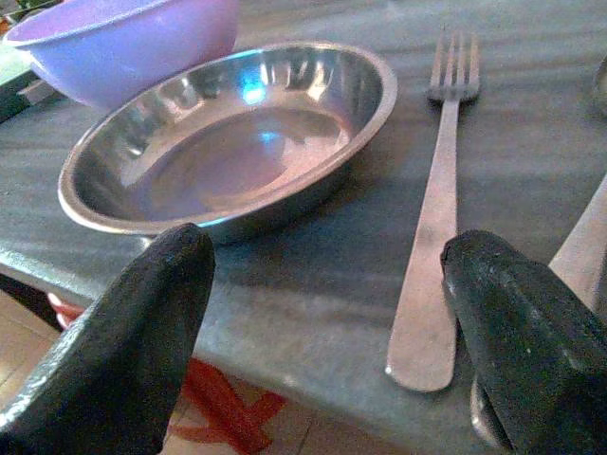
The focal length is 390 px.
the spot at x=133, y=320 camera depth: 61 millimeters
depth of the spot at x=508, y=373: 72 millimeters
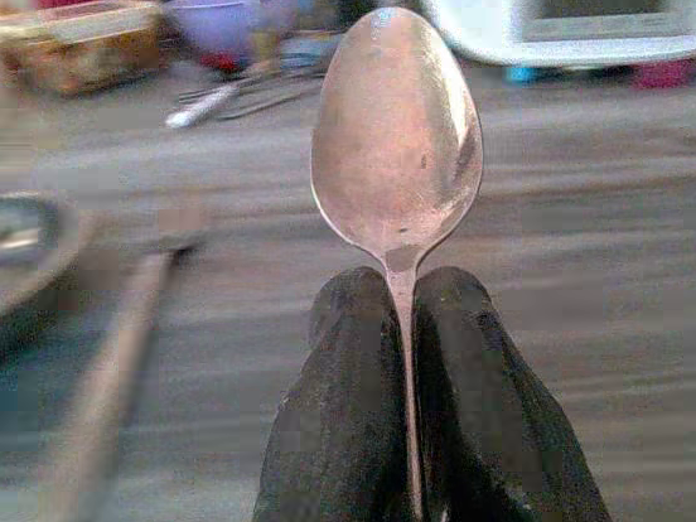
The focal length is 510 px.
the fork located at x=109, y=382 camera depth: 174 millimeters
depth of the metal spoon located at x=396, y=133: 123 millimeters
